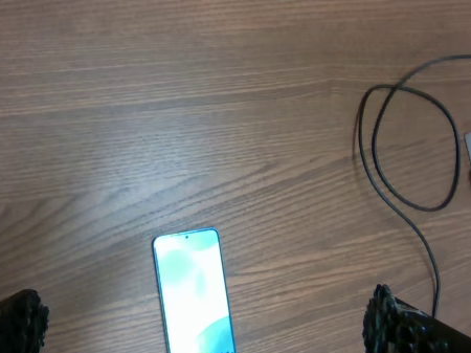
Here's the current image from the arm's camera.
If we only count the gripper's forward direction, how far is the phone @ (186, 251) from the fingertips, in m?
About 0.239 m along the axis.
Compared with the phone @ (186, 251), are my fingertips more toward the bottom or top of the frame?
The fingertips are closer to the bottom edge than the phone @ (186, 251).
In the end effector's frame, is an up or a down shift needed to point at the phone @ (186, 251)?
The gripper should go down.
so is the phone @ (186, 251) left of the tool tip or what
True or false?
true
